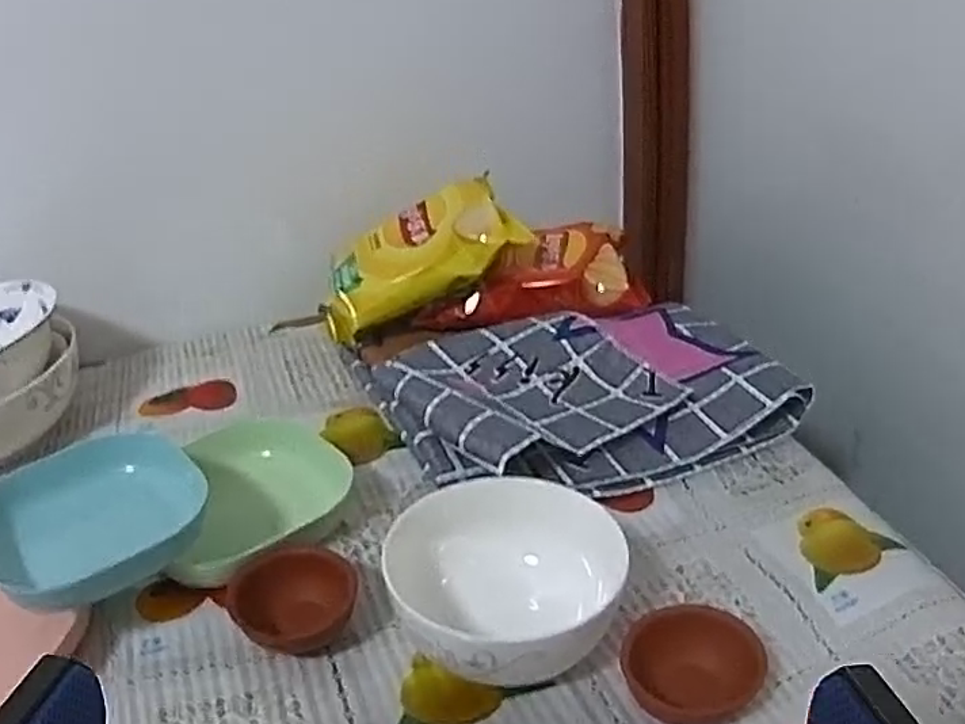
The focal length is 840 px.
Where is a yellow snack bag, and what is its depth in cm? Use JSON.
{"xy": [435, 247], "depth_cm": 67.4}
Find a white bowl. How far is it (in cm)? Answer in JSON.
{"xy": [503, 571], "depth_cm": 45.6}
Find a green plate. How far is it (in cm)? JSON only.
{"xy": [277, 486], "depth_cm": 55.6}
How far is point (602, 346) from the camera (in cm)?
61.2
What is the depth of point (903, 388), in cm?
60.3
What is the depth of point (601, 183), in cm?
86.1
